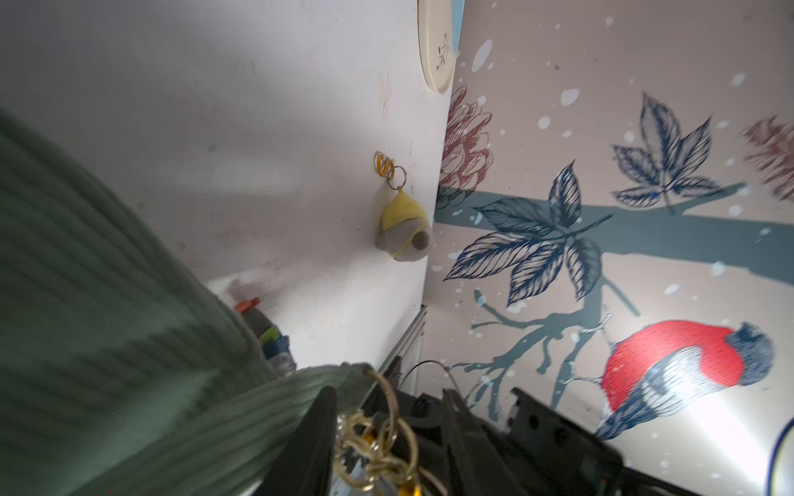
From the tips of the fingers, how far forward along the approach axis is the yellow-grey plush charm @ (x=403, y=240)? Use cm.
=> 23.5 cm forward.
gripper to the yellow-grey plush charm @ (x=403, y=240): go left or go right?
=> The answer is right.
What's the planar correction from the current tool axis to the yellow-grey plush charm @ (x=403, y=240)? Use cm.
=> Go 1.4 cm right and 6.0 cm down.
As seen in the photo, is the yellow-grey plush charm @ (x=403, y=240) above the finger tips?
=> Yes.
